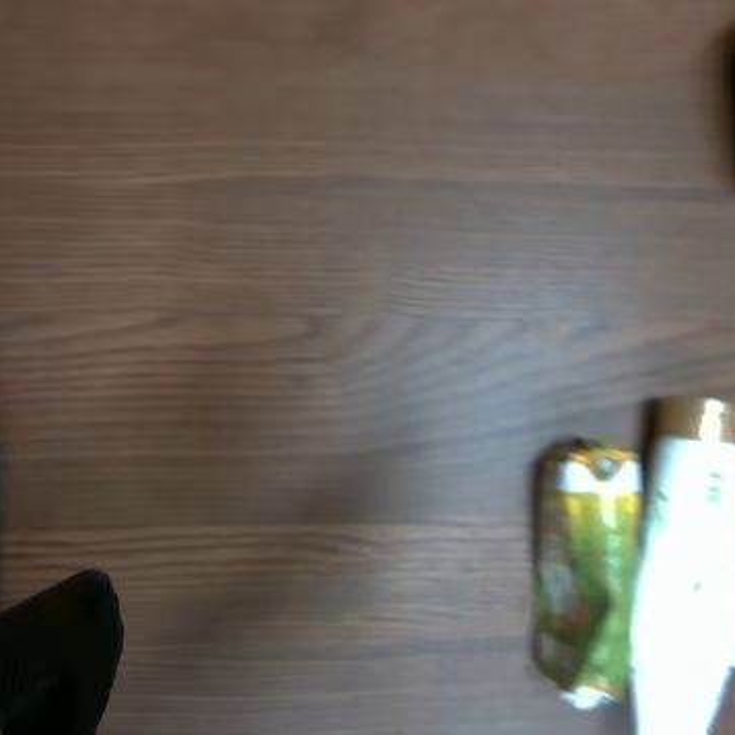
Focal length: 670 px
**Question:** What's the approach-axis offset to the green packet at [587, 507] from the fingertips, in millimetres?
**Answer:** 224

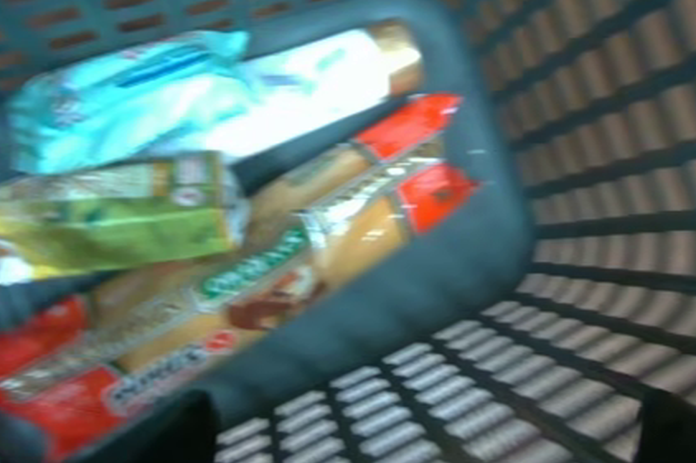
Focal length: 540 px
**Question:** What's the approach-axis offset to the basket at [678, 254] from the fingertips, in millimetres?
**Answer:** 169

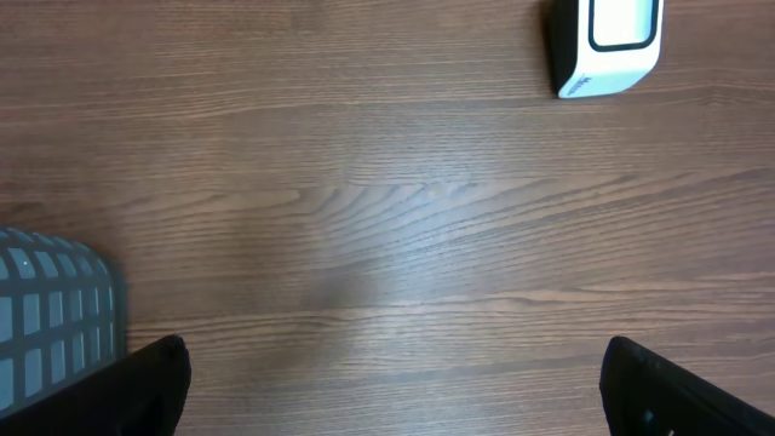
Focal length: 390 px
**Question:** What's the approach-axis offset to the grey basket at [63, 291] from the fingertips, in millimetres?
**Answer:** 160

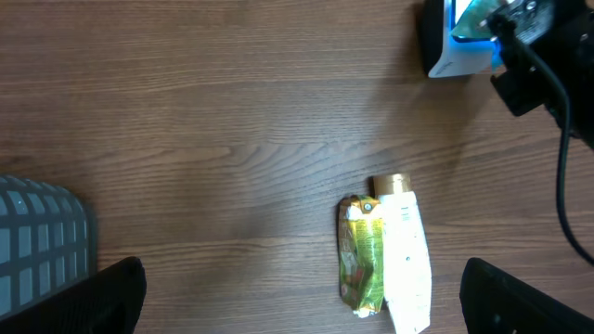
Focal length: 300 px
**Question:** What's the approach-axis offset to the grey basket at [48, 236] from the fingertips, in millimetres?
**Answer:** 152

